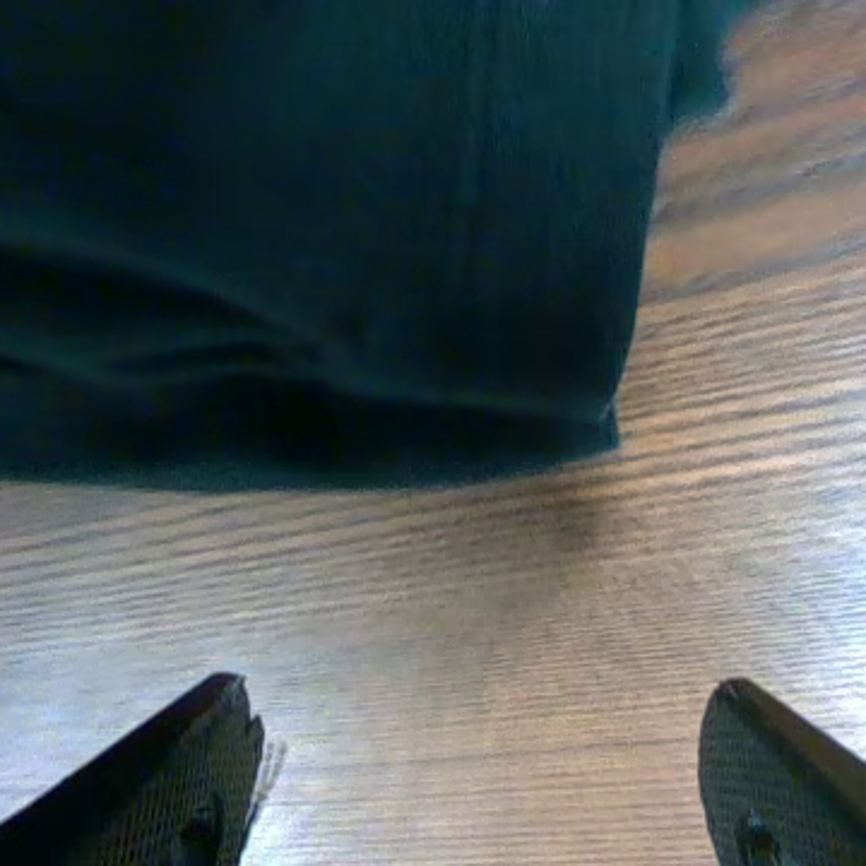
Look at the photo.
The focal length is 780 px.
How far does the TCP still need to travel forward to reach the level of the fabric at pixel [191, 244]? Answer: I'd say 5.2 cm.
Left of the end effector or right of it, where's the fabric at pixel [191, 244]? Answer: left
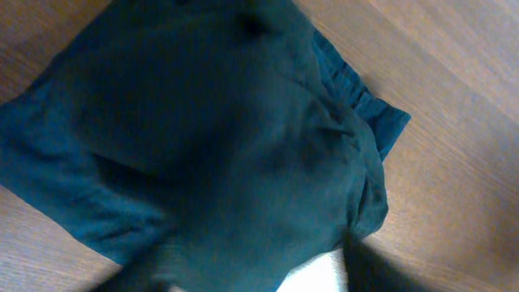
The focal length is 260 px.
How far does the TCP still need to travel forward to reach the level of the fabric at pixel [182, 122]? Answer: I'd say 11.7 cm.
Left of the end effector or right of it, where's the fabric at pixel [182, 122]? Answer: left
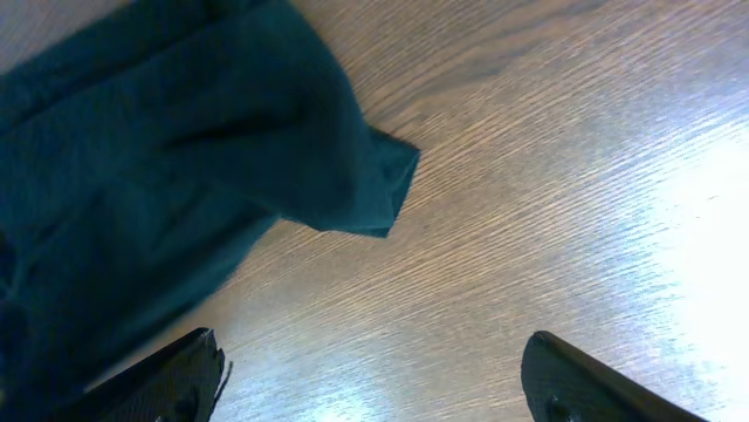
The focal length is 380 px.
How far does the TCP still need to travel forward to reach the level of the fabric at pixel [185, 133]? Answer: I'd say 17.5 cm.
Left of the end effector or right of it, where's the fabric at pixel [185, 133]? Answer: left
